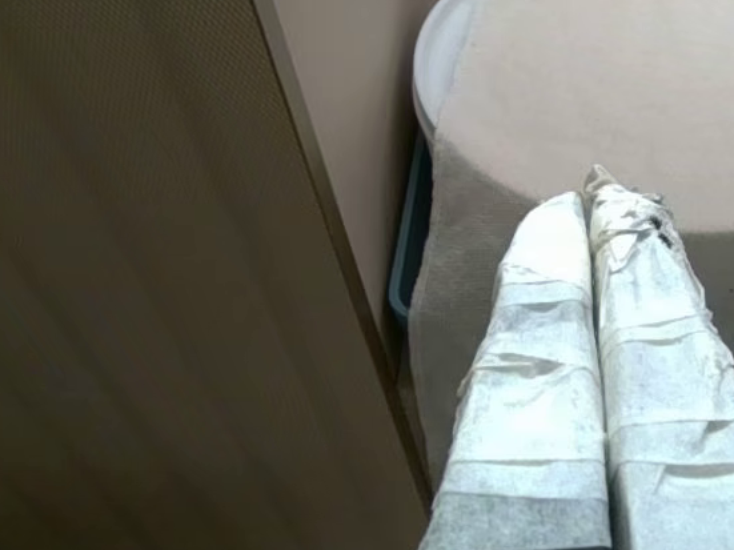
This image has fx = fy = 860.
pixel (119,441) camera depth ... 0.433 meters.
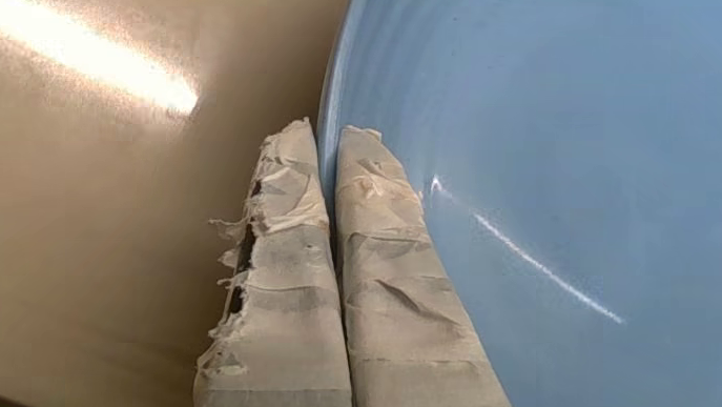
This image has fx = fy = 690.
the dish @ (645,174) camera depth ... 0.184 meters.
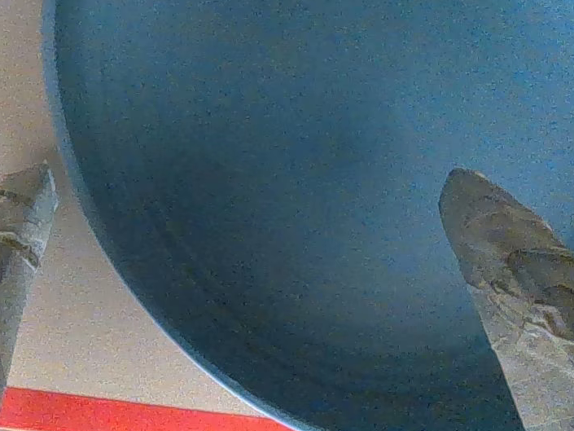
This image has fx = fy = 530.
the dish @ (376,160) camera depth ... 0.159 meters.
